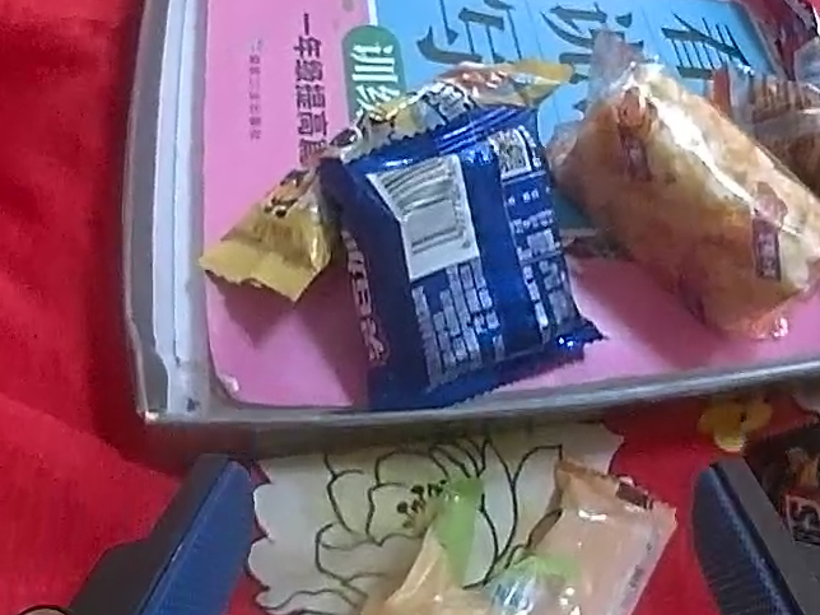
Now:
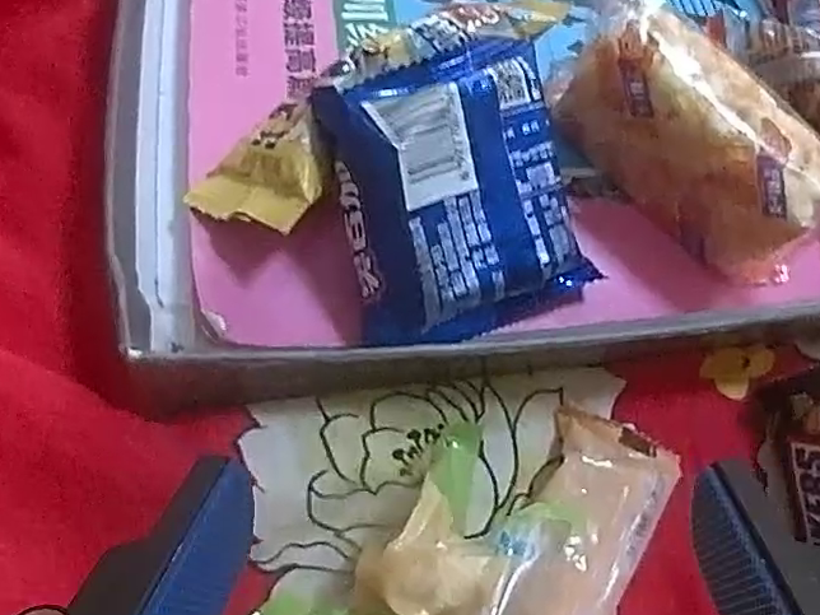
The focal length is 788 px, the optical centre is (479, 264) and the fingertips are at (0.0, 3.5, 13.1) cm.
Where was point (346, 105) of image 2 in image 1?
[352, 177]
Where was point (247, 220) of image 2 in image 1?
[258, 286]
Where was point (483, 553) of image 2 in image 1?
[479, 604]
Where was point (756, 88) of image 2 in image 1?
[754, 151]
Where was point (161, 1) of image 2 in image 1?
[176, 65]
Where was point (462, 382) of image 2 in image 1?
[464, 440]
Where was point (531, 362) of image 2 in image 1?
[530, 421]
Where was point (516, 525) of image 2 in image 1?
[513, 577]
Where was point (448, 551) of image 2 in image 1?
[445, 603]
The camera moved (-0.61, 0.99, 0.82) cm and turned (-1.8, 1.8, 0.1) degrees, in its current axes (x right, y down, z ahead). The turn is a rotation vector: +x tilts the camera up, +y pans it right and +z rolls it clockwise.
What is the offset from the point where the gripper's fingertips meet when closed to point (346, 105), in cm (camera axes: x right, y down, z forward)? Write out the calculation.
Same point in image 1: (352, 177)
Lens distortion: small
Corrected for the turn = (352, 177) rotated by (1.8, -1.8, -0.1) degrees = (326, 152)
Shift in y = 152 - 105 = 47 px
Pixels from centre = 152 - 264 = -112 px
Depth = (focal length * move down - pixels from centre * move ahead) / shift = (788 * 0.99 - (-112) * 0.82) / 47 = (780.12 - (-91.84)) / 47 = 871.96 / 47 = 18.6 cm
Right of the camera = (x - centre x) * depth / focal length = (346 - 479) * 18.6 / 788 = -3.1 cm
Down from the camera = (y - centre y) * depth / focal length = (105 - 264) * 18.6 / 788 = -3.8 cm
Offset = (right, down, depth) - fingertips = (-3.1, -3.8, 18.6) - (0.0, 3.5, 13.1) = (-3.1, -7.3, 5.5) cm
Between the fingers? no
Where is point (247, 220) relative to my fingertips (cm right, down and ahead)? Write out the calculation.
Same point in image 1: (258, 286)
Lens distortion: small
Corrected for the turn = (258, 286) rotated by (1.8, -1.8, -0.1) degrees = (231, 262)
Shift in y = 262 - 220 = 42 px
Pixels from centre = 262 - 264 = -2 px
Depth = (focal length * move down - pixels from centre * move ahead) / shift = (788 * 0.99 - (-2) * 0.82) / 42 = (780.12 - (-1.64)) / 42 = 781.76 / 42 = 18.6 cm
Right of the camera = (x - centre x) * depth / focal length = (247 - 479) * 18.6 / 788 = -5.5 cm
Down from the camera = (y - centre y) * depth / focal length = (220 - 264) * 18.6 / 788 = -1.0 cm
Offset = (right, down, depth) - fingertips = (-5.5, -1.0, 18.6) - (0.0, 3.5, 13.1) = (-5.5, -4.5, 5.5) cm
Between the fingers? no
